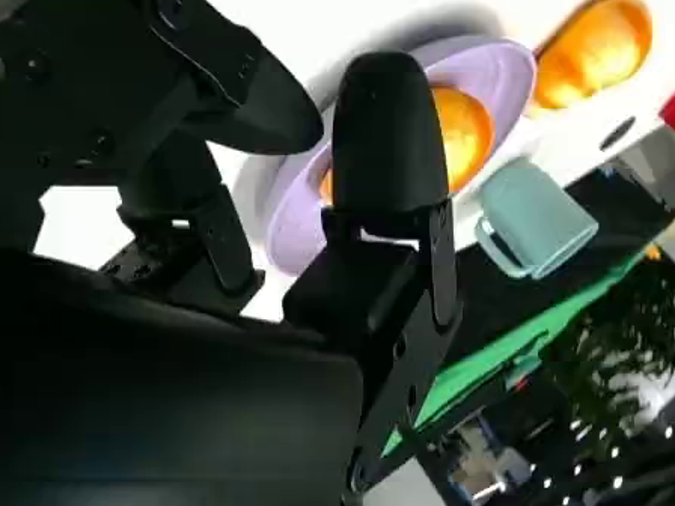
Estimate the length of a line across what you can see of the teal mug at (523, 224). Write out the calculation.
Physical size ≈ 9.5 cm
Opposite edges: (490, 258), (561, 188)
Apparent size = √((561 − 490)² + (258 − 188)²) = 100 px
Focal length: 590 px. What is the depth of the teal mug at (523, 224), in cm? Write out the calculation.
Distance from the camera = focal length × physical size ÷ apparent size = 590 × 9.5 ÷ 100 = 56.0 cm
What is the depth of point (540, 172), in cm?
56.2
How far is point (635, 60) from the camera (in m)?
0.397
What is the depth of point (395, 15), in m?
0.285
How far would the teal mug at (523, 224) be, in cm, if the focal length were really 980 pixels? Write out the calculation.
Distance from the camera = focal length × physical size ÷ apparent size = 980 × 9.5 ÷ 100 = 93.1 cm
